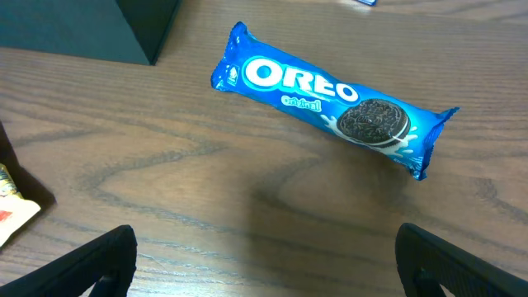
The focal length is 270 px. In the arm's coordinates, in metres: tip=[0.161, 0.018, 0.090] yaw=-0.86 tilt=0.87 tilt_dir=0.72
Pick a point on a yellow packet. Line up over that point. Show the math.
Yellow packet: at (19, 209)
Spot straight below the gripper: (262, 259)
Error right in the image ~ -0.171 m
Error up in the image ~ 0.030 m
Image right, in the arm's axes = (cos(yaw), sin(yaw)) = (cos(-0.86), sin(-0.86)) = (0.652, -0.758)
Image up, in the arm's axes = (-sin(yaw), cos(yaw)) = (0.758, 0.652)
Move = error right * image right + error up * image up = -0.171 * (0.652, -0.758) + 0.030 * (0.758, 0.652) = (-0.089, 0.149) m
Goal = tip + move = (0.161, 0.018) + (-0.089, 0.149) = (0.072, 0.167) m
Length of the move = sqrt((-0.089)**2 + 0.149**2) = 0.174 m
Lined up to begin with (within 0.02 m)? 0.174 >= 0.02, so no
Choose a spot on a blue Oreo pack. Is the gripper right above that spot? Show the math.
Blue Oreo pack: at (380, 123)
Spot straight below the gripper: (262, 259)
Error right in the image ~ 0.082 m
Error up in the image ~ 0.086 m
Image right, in the arm's axes = (cos(yaw), sin(yaw)) = (cos(-0.86), sin(-0.86)) = (0.652, -0.758)
Image up, in the arm's axes = (-sin(yaw), cos(yaw)) = (0.758, 0.652)
Move = error right * image right + error up * image up = 0.082 * (0.652, -0.758) + 0.086 * (0.758, 0.652) = (0.119, -0.006) m
Goal = tip + move = (0.161, 0.018) + (0.119, -0.006) = (0.280, 0.012) m
Length of the move = sqrt(0.119**2 + (-0.006)**2) = 0.119 m
Lined up (within 0.02 m)? 0.119 >= 0.02, so no
